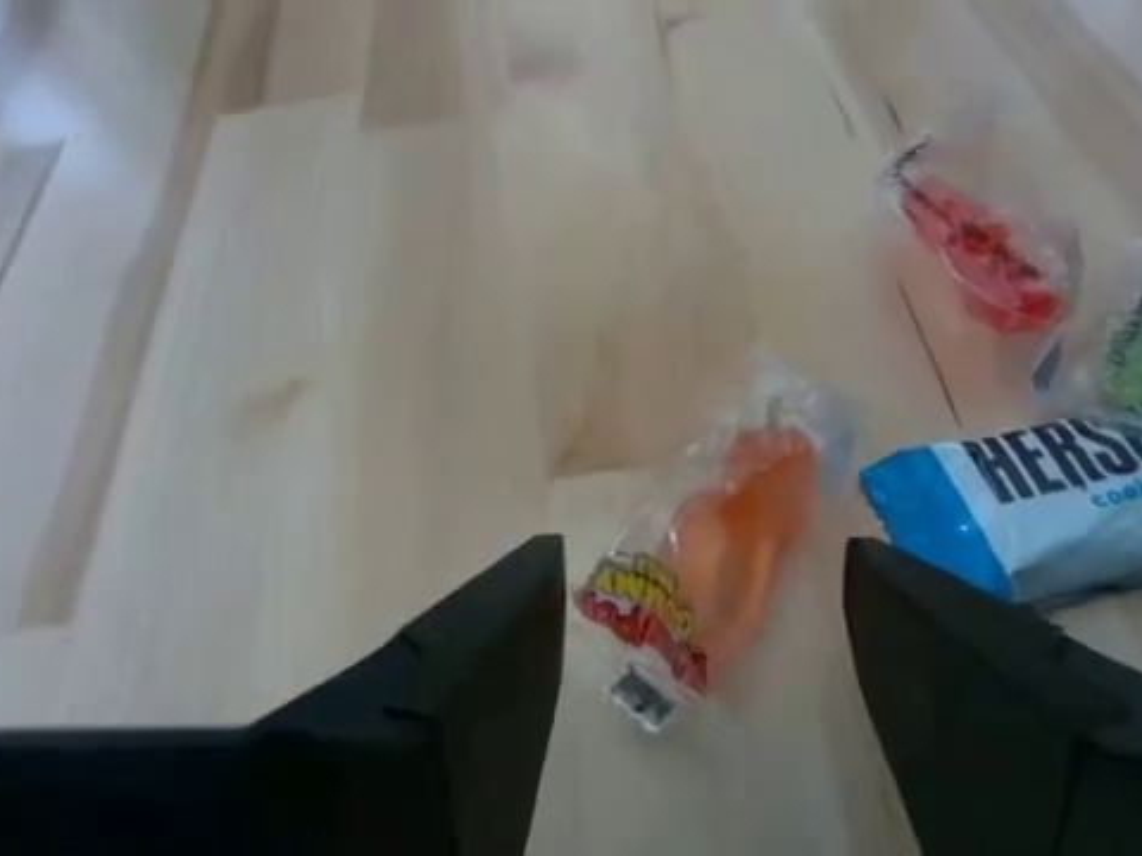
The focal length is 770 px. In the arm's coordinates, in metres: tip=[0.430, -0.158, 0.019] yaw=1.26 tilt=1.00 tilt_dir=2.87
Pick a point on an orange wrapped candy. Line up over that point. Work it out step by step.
Orange wrapped candy: at (700, 552)
Going straight down, the gripper lands at: (707, 599)
Error right in the picture ~ -0.001 m
Error up in the picture ~ 0.007 m
Picture right, in the arm's axes = (cos(yaw), sin(yaw)) = (cos(1.26), sin(1.26)) = (0.306, 0.952)
Picture up, in the arm's axes = (-sin(yaw), cos(yaw)) = (-0.952, 0.306)
Move = error right * picture right + error up * picture up = -0.001 * (0.306, 0.952) + 0.007 * (-0.952, 0.306) = (-0.007, 0.001) m
New position = tip + move = (0.430, -0.158) + (-0.007, 0.001) = (0.423, -0.157) m
Length of the move = sqrt((-0.007)**2 + 0.001**2) = 0.007 m
Lined up before moving (within 0.02 m)? 0.007 < 0.02, so yes
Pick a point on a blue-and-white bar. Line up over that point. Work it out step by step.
Blue-and-white bar: at (1128, 476)
Going straight down, the gripper lands at: (707, 599)
Error right in the picture ~ 0.068 m
Error up in the picture ~ 0.018 m
Picture right, in the arm's axes = (cos(yaw), sin(yaw)) = (cos(1.26), sin(1.26)) = (0.306, 0.952)
Picture up, in the arm's axes = (-sin(yaw), cos(yaw)) = (-0.952, 0.306)
Move = error right * picture right + error up * picture up = 0.068 * (0.306, 0.952) + 0.018 * (-0.952, 0.306) = (0.004, 0.070) m
New position = tip + move = (0.430, -0.158) + (0.004, 0.070) = (0.434, -0.088) m
Length of the move = sqrt(0.004**2 + 0.070**2) = 0.070 m
Lined up before moving (within 0.02 m)? 0.070 >= 0.02, so no
